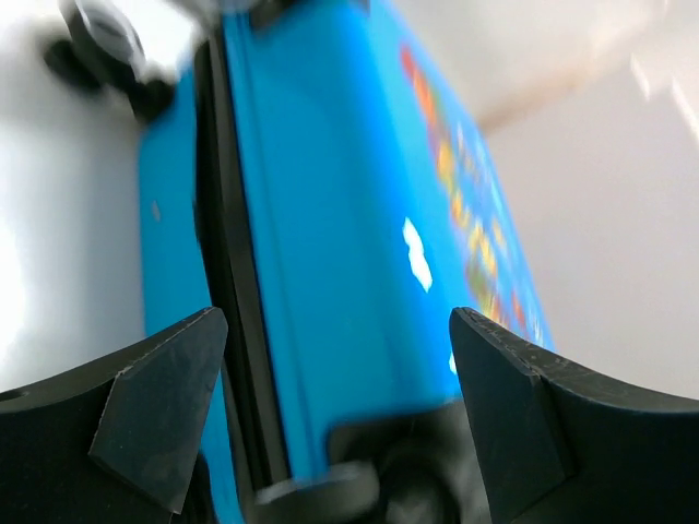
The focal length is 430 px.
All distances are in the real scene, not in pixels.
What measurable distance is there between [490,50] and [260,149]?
0.58m

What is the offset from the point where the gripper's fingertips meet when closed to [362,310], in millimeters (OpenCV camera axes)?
(11, 6, 70)

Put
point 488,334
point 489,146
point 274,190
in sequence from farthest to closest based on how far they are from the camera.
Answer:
point 489,146 → point 274,190 → point 488,334

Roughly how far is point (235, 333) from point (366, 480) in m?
0.11

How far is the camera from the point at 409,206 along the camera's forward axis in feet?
0.76

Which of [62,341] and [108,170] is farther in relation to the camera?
[108,170]

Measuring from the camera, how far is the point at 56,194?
0.30 metres

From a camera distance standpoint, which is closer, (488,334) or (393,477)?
(488,334)

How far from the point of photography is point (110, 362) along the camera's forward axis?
0.307 ft

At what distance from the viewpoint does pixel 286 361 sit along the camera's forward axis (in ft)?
0.76

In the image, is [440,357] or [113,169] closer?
[440,357]

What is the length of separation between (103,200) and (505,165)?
29.33 inches

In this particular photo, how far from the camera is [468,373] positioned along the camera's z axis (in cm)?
13.0

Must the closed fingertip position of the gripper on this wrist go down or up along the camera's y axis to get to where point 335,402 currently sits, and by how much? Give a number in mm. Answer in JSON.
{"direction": "down", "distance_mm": 51}

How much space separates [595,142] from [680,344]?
36.9cm

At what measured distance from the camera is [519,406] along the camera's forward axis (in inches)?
3.56

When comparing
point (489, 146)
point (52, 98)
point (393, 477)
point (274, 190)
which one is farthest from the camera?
point (489, 146)

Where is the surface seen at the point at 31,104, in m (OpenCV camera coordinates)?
(-0.231, -0.118, 0.304)

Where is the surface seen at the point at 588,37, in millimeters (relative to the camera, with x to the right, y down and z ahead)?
(399, -391, 716)

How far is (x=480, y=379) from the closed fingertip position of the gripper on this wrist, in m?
0.05

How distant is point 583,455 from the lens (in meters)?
0.07

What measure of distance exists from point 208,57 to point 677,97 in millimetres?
767

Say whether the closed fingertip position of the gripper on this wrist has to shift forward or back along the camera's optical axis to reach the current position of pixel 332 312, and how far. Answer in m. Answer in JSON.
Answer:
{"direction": "forward", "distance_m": 0.077}

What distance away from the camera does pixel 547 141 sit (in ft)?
2.67

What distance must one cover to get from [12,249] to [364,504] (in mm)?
258

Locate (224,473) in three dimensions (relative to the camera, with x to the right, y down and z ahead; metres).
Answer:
(-0.071, 0.114, 0.236)

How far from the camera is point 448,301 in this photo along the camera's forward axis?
0.23 meters
